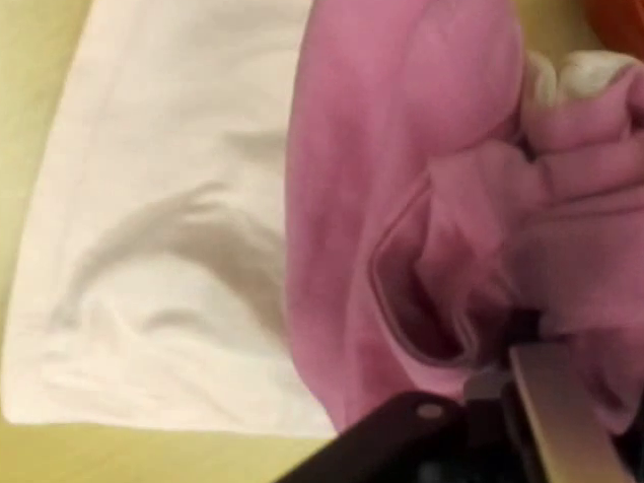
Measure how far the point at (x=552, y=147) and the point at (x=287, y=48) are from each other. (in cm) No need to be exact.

22 centimeters

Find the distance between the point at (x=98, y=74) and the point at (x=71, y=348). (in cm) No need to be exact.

14 centimeters

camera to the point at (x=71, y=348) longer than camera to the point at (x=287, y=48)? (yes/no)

Yes

